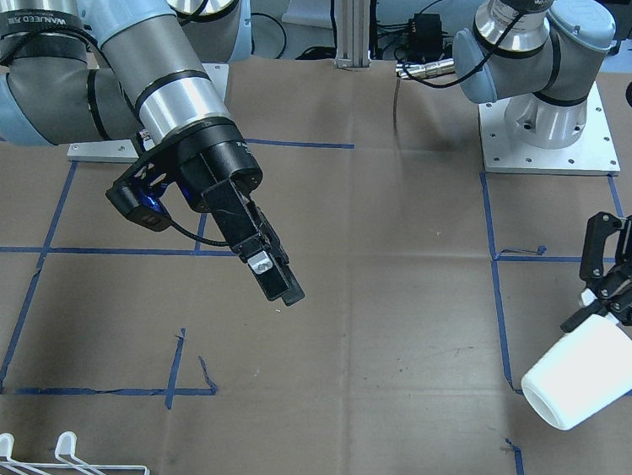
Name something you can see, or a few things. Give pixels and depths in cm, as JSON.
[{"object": "aluminium frame post", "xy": [353, 12], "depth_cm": 108.8}]
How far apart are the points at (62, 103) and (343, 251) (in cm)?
46.6
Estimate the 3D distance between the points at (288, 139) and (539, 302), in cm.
54.8
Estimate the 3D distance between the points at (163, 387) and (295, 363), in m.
0.191
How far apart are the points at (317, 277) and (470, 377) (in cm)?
29.0
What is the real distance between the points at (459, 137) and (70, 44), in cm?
67.9
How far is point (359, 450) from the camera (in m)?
0.811
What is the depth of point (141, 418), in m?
0.821
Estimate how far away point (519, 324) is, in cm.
92.7
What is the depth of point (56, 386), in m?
0.836
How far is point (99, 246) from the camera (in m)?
0.955
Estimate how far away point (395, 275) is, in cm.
95.3
